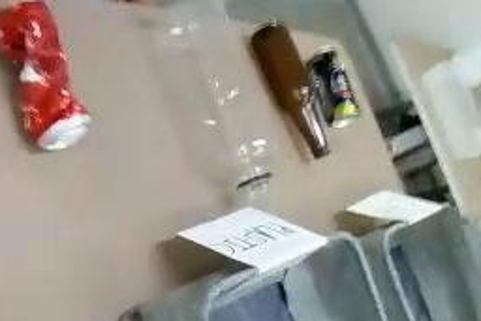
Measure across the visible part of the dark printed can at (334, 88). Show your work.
Actual size ≈ 11.4 cm
Opposite edges: (319, 53), (348, 122)
Size in the image = √((348 - 319)² + (122 - 53)²) = 75 px
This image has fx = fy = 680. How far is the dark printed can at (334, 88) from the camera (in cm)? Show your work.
Depth = focal length × actual size / size in the image = 680 × 11.4 / 75 = 103.4 cm
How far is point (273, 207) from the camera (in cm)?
82.0
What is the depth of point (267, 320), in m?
0.730
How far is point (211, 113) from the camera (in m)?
0.789
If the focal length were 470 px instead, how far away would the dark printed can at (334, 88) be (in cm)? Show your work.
Depth = focal length × actual size / size in the image = 470 × 11.4 / 75 = 71.4 cm
